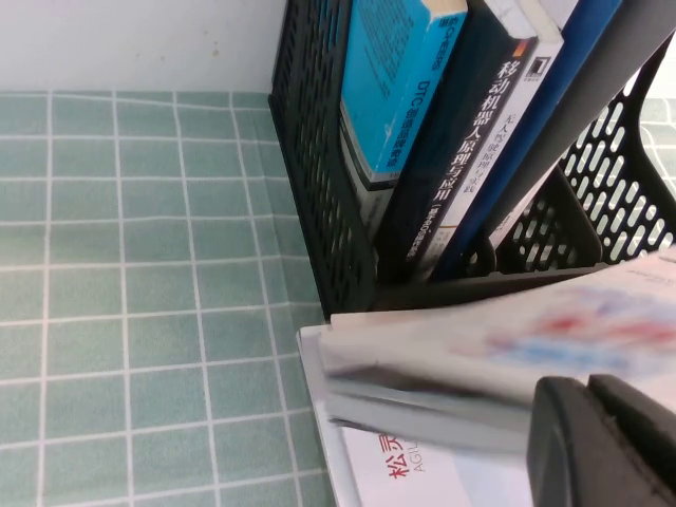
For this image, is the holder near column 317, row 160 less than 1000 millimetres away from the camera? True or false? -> true
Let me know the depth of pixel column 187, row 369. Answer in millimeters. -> 439 millimetres
